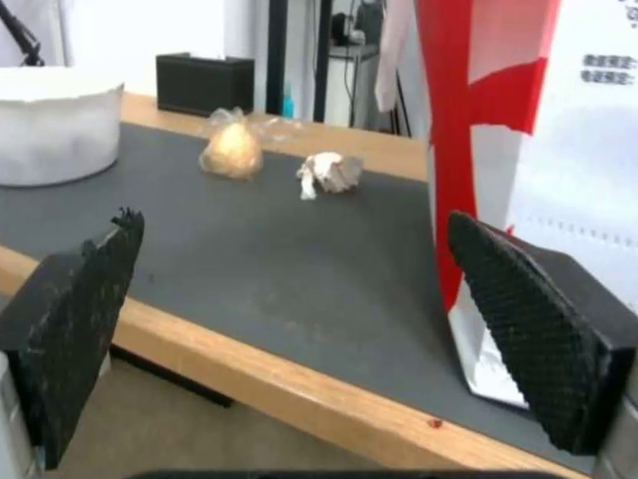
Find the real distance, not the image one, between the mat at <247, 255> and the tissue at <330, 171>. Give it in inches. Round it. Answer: Around 7 in, point to point.
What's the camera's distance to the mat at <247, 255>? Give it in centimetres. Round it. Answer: Close to 39 cm.
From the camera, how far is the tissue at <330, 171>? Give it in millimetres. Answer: It's 498 mm away.
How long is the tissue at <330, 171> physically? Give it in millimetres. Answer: 85 mm or so.
